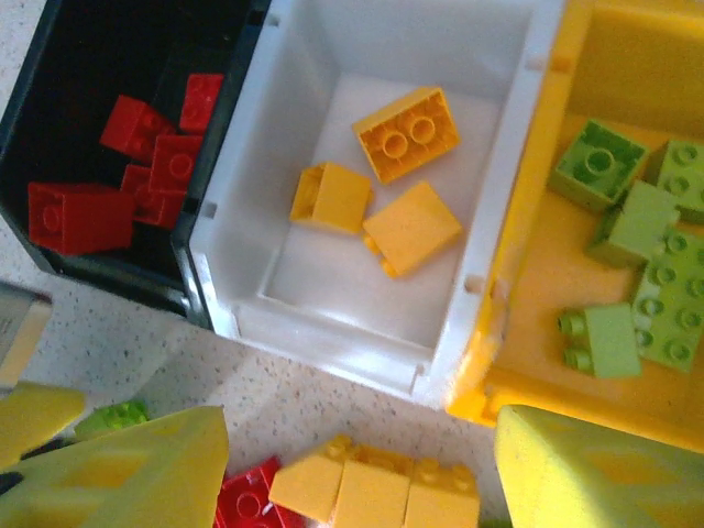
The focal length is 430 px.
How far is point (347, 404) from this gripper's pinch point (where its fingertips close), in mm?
151

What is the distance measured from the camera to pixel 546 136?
159 mm

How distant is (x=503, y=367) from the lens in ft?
0.722

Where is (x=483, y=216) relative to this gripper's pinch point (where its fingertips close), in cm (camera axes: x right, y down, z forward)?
(4.7, -5.4, 6.8)

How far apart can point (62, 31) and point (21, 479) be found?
9.36 inches

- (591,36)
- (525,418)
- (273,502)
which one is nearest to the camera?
(525,418)

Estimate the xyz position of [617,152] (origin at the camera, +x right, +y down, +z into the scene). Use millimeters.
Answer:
(129, -57, 208)

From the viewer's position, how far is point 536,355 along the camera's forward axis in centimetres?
21.9

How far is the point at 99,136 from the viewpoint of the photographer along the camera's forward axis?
0.252m

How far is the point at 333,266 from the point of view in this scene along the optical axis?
0.815ft

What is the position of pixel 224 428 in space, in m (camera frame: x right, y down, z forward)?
(-0.028, 0.035, 0.093)

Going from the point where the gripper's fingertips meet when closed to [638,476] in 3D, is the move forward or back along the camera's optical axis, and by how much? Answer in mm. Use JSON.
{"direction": "back", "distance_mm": 24}

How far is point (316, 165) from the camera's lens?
0.761ft

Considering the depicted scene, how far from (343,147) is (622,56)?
0.142 metres

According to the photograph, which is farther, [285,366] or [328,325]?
[285,366]

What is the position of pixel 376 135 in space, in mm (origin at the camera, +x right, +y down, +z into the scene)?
(12, -69, 224)

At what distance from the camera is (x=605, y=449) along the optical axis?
0.229 feet

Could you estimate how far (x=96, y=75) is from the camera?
9.41 inches

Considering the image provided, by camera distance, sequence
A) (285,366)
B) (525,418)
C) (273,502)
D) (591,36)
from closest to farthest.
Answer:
1. (525,418)
2. (591,36)
3. (273,502)
4. (285,366)

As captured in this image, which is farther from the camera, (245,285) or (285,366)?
(285,366)

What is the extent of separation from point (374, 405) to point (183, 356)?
120mm

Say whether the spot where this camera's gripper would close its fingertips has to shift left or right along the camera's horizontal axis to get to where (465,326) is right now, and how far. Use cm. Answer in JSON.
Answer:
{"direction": "right", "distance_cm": 4.0}

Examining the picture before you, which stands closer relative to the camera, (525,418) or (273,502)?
(525,418)

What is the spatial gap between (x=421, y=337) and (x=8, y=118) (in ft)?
0.773

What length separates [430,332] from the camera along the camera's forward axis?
232 mm

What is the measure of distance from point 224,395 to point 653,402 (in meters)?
0.226

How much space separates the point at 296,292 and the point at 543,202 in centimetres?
14.5
